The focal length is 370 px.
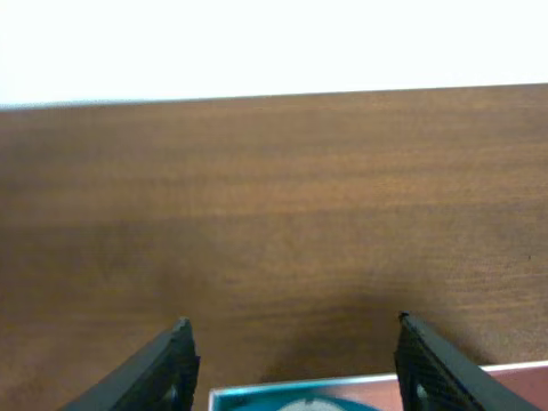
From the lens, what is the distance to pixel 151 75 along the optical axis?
391 mm

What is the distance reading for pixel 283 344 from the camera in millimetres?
273

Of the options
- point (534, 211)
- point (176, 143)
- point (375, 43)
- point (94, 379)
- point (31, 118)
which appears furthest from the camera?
point (31, 118)

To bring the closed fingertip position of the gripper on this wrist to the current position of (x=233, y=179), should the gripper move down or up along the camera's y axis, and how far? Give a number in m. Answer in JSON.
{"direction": "up", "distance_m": 0.058}

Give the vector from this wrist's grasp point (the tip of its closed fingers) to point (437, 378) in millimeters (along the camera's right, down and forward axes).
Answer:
(25, -1, -28)

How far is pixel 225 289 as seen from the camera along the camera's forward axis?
30.0 centimetres

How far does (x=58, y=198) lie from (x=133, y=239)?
3.63 inches

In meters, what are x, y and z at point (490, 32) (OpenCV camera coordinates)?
(0.211, -0.169, 0.344)

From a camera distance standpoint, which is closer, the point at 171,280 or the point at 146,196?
the point at 171,280

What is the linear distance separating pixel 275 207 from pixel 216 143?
0.099 meters

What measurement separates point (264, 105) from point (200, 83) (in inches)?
2.79

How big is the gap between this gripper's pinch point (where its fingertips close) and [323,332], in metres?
0.193

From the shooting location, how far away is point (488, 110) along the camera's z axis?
382 mm

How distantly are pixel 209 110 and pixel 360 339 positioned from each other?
280mm

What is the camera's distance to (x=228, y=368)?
0.268 metres

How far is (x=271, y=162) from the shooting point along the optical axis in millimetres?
364

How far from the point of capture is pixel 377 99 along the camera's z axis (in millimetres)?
400

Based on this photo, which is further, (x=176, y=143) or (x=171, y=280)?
(x=176, y=143)

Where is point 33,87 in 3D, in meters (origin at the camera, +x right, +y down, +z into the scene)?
(-0.251, -0.124, 0.405)

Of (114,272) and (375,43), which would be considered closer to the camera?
(114,272)

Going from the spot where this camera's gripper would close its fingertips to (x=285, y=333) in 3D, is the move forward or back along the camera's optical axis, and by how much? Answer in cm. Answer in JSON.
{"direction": "forward", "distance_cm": 18.2}

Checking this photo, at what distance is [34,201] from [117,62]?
6.10 inches

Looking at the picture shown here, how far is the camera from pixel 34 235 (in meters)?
0.340

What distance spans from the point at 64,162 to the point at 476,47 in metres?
0.430

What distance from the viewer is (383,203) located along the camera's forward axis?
13.00 inches

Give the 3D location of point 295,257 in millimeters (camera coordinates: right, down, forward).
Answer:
(18, 43, 309)

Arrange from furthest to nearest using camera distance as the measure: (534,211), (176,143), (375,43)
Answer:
(176,143)
(375,43)
(534,211)
